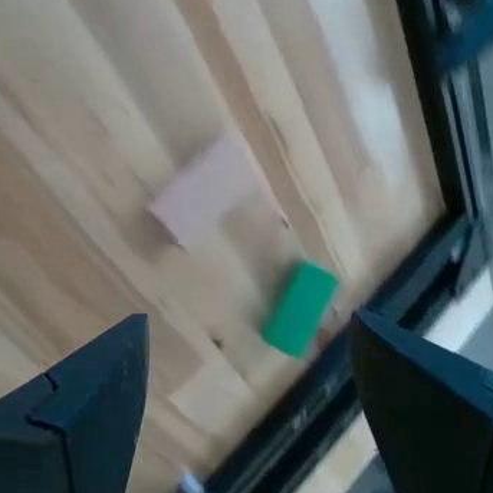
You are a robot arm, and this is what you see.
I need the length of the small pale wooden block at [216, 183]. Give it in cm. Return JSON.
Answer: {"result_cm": 6.4}
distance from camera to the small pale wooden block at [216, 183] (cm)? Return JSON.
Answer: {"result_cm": 27.4}
